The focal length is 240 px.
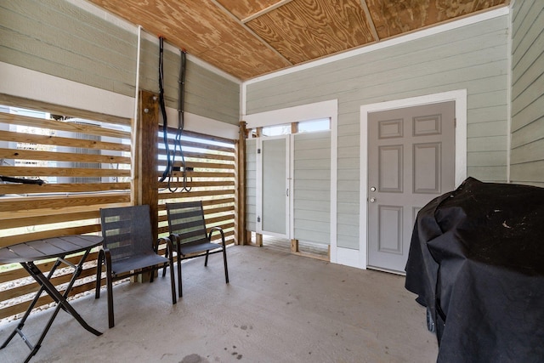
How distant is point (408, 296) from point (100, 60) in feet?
13.5

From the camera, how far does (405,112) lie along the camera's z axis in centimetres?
306

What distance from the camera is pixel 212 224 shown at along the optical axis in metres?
4.03

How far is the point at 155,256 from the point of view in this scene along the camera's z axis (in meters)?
2.54

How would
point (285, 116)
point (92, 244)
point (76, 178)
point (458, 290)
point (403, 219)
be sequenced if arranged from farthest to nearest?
point (285, 116) → point (403, 219) → point (76, 178) → point (92, 244) → point (458, 290)

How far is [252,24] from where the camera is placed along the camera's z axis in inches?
111

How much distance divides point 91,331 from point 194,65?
11.0 feet

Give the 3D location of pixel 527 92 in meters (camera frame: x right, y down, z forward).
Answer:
(2.17, -0.76, 2.06)

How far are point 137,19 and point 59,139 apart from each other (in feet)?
5.15

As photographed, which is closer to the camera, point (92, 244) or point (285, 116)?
point (92, 244)

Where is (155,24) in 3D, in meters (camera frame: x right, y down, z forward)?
(-1.35, -1.82, 2.80)

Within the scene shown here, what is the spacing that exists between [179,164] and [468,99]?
3.66 meters

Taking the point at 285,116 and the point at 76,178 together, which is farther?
the point at 285,116

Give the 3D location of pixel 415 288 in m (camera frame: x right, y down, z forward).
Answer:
(0.91, 0.68, 1.54)

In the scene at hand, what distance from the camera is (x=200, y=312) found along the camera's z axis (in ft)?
7.35

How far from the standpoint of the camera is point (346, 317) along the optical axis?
7.18 ft

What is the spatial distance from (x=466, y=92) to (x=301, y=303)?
2939 mm

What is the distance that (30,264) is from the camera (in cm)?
172

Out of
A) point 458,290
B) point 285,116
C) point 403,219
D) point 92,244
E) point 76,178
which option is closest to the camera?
point 458,290

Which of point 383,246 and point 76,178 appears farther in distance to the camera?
point 383,246

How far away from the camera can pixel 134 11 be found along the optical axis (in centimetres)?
259

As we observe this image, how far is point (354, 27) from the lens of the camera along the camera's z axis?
113 inches

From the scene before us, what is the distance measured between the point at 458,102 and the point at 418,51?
80 centimetres
